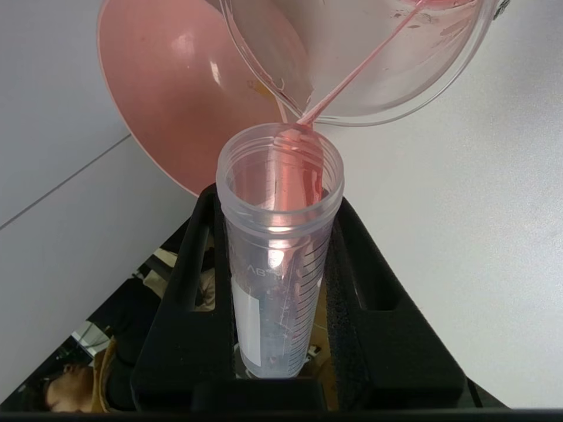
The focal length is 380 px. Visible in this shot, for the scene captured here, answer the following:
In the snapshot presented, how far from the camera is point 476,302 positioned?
30.9 centimetres

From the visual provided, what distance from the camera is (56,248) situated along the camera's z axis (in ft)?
1.411

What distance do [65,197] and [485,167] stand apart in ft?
1.279

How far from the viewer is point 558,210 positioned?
22.6 cm

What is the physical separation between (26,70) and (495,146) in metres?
0.320

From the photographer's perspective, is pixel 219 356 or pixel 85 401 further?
pixel 85 401

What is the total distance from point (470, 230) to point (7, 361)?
0.574 m

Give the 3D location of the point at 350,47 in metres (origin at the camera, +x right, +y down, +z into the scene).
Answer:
(0.040, -0.097, 0.229)

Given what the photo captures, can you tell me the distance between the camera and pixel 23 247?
0.376 m

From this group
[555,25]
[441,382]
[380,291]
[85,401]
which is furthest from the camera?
[85,401]

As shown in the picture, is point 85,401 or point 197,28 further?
point 85,401

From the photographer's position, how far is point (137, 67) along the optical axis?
0.256m

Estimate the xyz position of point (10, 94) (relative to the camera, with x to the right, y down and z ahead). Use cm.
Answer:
(-20.5, -8.9, 26.4)

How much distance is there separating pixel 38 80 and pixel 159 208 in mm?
368

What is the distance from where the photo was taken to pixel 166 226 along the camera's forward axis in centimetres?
71.4

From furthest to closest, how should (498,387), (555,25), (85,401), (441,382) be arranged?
(85,401), (498,387), (555,25), (441,382)

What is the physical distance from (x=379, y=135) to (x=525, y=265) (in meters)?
0.127

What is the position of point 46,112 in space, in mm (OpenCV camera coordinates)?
(-201, -84, 303)

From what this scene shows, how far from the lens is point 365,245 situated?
0.324 ft

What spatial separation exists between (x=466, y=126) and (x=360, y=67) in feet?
0.223

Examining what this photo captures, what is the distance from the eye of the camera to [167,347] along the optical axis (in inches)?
2.70

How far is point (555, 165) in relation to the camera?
0.693 feet
